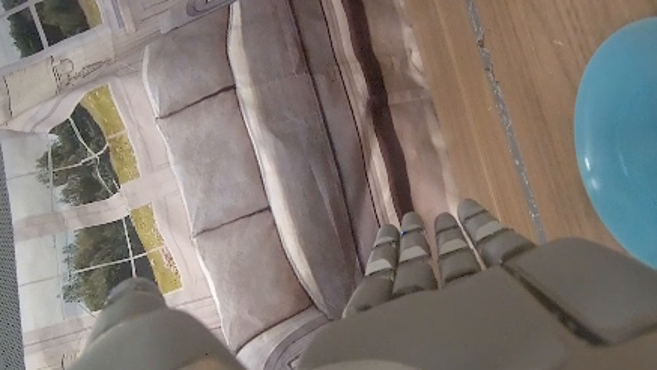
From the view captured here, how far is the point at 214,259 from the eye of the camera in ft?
1.872

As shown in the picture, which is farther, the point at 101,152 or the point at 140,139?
the point at 101,152

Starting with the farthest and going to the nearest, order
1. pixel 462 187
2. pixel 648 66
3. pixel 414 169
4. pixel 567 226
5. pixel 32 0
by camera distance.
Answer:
pixel 32 0 → pixel 414 169 → pixel 462 187 → pixel 567 226 → pixel 648 66

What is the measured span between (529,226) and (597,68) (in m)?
0.173

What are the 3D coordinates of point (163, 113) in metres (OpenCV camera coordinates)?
(-0.265, -0.105, 0.604)

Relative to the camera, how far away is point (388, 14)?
59.9cm

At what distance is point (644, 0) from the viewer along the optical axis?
0.412 ft

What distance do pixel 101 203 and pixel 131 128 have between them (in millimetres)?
182

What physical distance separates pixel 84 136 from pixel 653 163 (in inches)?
31.54

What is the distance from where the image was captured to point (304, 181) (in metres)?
0.546

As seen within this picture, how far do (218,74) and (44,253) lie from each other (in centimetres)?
46.3

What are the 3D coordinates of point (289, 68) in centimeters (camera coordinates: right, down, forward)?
(-5.8, -17.1, 57.0)

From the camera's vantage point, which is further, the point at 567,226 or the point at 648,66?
the point at 567,226

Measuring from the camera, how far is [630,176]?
0.144m

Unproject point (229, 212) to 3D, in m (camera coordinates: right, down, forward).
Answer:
(-0.156, 0.044, 0.569)

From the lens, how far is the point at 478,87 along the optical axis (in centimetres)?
33.2

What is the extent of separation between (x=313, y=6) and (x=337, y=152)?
22.7 cm

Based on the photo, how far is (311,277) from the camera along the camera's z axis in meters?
0.540

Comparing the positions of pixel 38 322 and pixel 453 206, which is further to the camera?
pixel 38 322

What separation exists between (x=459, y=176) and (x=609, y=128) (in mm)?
362

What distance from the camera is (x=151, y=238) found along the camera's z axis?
0.625 metres

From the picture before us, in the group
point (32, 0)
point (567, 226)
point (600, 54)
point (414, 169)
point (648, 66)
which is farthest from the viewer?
point (32, 0)

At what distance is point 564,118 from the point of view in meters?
0.197
